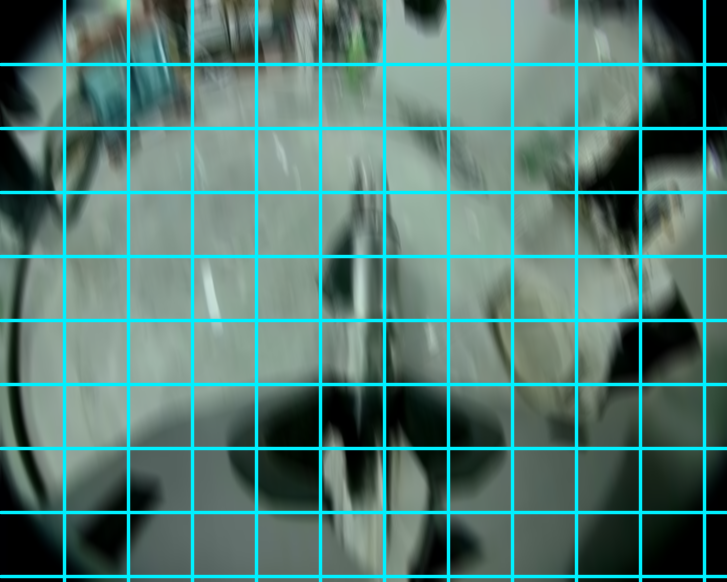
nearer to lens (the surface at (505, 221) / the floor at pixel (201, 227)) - the floor at pixel (201, 227)
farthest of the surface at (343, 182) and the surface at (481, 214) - the surface at (481, 214)
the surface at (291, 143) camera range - 226 mm
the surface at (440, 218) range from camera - 212 mm
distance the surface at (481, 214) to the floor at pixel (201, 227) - 375 mm
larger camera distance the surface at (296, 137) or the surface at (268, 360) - the surface at (296, 137)
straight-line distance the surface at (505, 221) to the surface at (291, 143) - 378 mm
